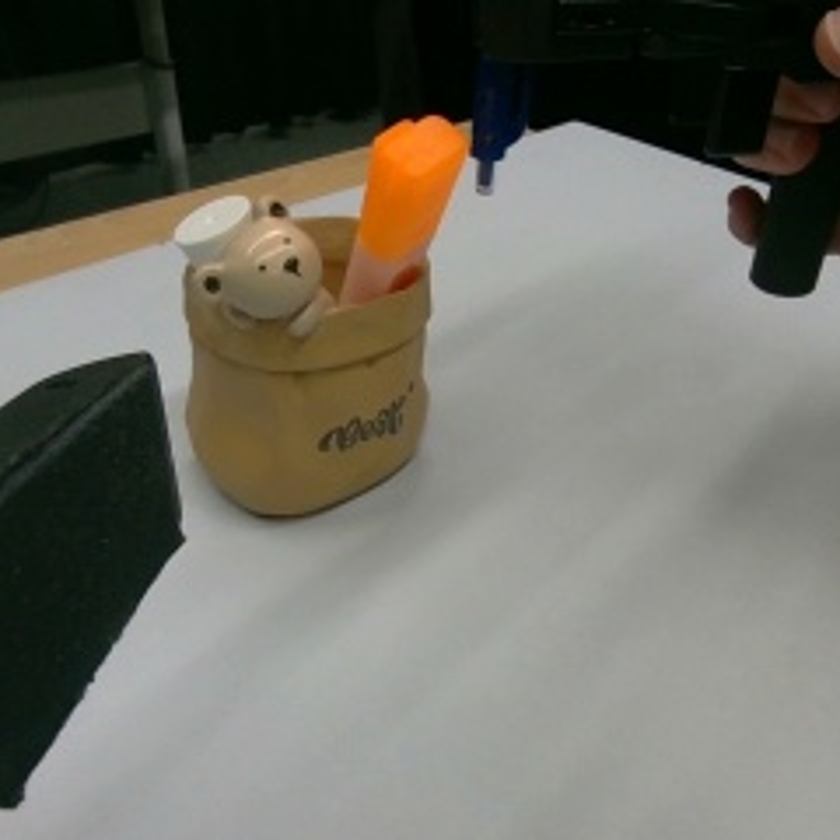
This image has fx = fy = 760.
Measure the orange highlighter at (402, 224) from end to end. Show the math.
Physical size ≈ 5.2 cm
Opposite edges: (389, 288), (426, 117)
Apparent size = √((426 − 389)² + (288 − 117)²) = 175 px
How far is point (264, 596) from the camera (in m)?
0.233
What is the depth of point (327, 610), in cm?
23.1
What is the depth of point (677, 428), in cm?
32.3
